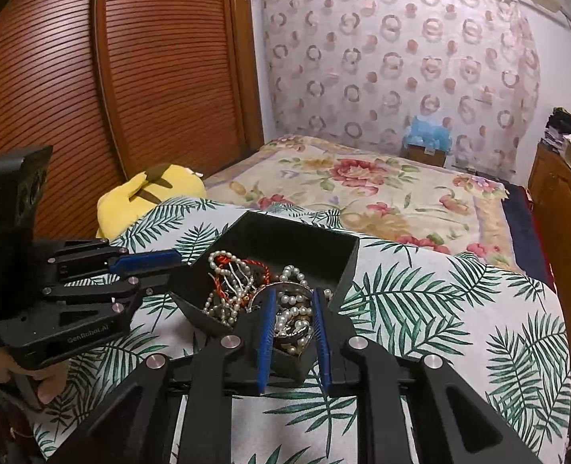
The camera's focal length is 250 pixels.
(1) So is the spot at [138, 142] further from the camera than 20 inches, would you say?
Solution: Yep.
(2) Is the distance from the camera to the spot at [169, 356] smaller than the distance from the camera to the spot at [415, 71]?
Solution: Yep.
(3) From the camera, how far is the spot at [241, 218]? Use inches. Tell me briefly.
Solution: I'd say 10.3 inches.
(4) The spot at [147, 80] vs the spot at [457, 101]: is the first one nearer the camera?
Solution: Yep.
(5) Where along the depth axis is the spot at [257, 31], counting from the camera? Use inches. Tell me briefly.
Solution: Around 64.2 inches.
